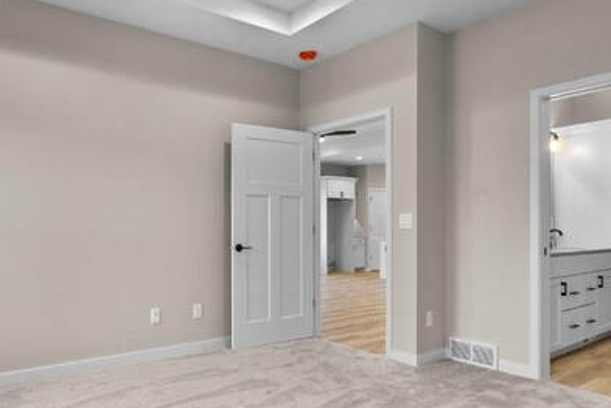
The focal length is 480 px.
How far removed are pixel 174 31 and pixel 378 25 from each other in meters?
1.64

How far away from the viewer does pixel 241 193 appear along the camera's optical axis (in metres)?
4.24

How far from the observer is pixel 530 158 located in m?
3.67

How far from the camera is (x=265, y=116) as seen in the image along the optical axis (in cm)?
470

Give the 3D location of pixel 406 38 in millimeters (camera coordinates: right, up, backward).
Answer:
(777, 1301, -4060)

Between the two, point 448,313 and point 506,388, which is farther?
point 448,313

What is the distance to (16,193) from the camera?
315 cm

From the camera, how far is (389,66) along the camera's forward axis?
164 inches

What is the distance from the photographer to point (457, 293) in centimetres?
405

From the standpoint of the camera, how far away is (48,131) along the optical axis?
332 cm

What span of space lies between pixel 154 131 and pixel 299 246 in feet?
5.62

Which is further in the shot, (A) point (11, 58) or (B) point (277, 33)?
(B) point (277, 33)

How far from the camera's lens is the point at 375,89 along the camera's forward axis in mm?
4283

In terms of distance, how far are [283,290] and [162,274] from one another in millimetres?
1186

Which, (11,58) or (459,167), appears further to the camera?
(459,167)

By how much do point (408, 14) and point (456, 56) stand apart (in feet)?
1.96

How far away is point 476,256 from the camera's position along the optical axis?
395 centimetres

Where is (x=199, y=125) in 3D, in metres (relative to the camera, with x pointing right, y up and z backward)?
(-0.93, 0.68, -4.18)

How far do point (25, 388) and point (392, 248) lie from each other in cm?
294

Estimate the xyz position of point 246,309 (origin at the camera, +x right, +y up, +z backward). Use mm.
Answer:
(-533, -936, -4212)

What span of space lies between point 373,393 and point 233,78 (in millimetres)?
2932
